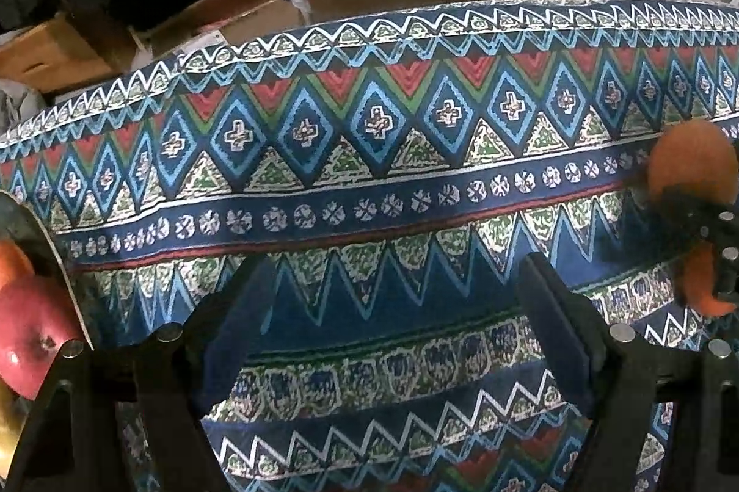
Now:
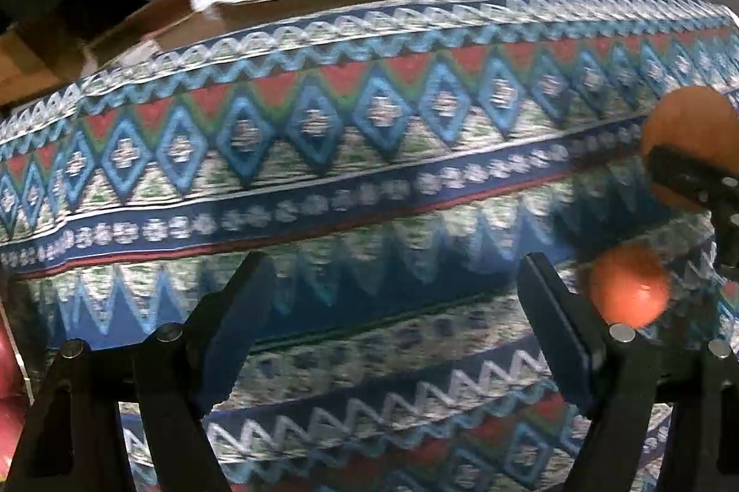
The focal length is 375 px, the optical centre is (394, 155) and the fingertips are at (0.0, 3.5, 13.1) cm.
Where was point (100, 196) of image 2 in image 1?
[206, 181]
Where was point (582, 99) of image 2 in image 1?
[640, 109]
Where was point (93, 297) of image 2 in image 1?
[194, 293]
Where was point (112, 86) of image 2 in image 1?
[218, 64]
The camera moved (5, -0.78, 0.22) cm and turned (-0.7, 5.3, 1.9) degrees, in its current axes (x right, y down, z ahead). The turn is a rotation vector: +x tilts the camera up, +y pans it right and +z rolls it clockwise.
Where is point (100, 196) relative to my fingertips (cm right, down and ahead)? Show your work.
Match in image 1: (206, 181)
Lens distortion: too large to triangulate
Depth ≈ 15.0 cm
Right of the camera ≈ -15.3 cm
Down from the camera ≈ 2.1 cm
Offset = (right, down, depth) − fingertips = (-15.3, 2.1, 15.0) − (0.0, 3.5, 13.1) = (-15.3, -1.4, 1.9) cm
Would closing now pinch that exact spot? no
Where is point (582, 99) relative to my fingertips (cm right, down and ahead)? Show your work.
Match in image 1: (640, 109)
Lens distortion: too large to triangulate
Depth ≈ 22.2 cm
Right of the camera ≈ 12.3 cm
Down from the camera ≈ -3.7 cm
Offset = (right, down, depth) − fingertips = (12.3, -3.7, 22.2) − (0.0, 3.5, 13.1) = (12.3, -7.2, 9.1) cm
Would closing now pinch that exact spot? no
